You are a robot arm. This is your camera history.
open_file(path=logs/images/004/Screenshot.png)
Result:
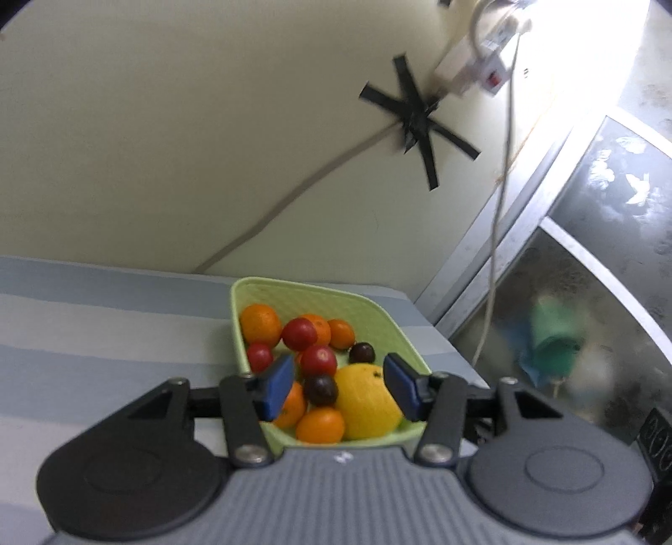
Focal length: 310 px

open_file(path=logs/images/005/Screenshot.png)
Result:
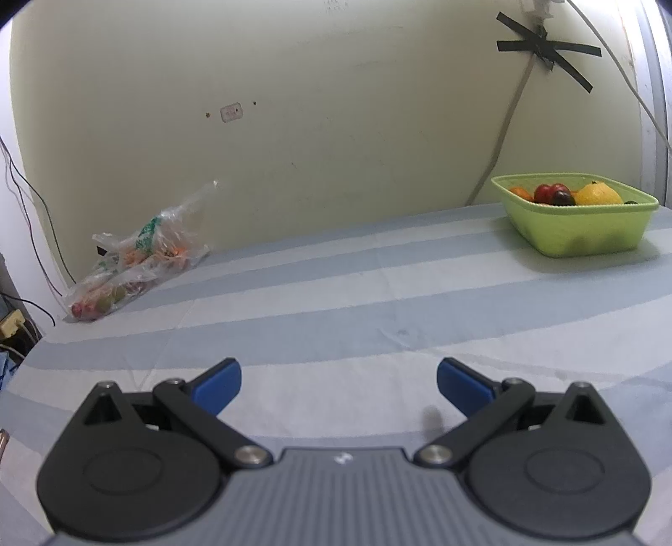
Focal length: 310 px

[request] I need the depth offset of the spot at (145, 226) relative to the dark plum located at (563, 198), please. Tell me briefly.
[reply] Something like 7.1 inches.
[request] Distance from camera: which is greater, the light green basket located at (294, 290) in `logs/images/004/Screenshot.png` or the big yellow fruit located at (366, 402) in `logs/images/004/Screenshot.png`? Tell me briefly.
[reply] The light green basket is further away.
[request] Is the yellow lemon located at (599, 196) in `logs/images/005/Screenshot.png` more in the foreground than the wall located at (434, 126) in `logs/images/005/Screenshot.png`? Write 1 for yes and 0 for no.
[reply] 1
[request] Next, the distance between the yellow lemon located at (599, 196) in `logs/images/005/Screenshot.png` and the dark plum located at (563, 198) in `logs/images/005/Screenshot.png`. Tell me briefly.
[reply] It's about 1.6 inches.
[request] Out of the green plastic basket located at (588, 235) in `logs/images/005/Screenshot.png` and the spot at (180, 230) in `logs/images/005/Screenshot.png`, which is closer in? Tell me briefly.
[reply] the green plastic basket located at (588, 235) in `logs/images/005/Screenshot.png`
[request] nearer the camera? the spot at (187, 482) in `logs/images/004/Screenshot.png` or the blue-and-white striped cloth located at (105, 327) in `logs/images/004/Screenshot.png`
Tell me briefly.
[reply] The spot at (187, 482) in `logs/images/004/Screenshot.png`.
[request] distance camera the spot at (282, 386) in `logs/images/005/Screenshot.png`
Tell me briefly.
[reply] Around 7.5 inches.
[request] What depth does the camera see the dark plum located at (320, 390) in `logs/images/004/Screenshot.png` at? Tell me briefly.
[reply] Roughly 8.0 inches.
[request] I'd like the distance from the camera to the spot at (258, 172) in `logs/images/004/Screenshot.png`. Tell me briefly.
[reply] 11.3 inches.
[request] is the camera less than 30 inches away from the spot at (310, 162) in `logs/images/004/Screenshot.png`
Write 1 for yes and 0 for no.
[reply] 1
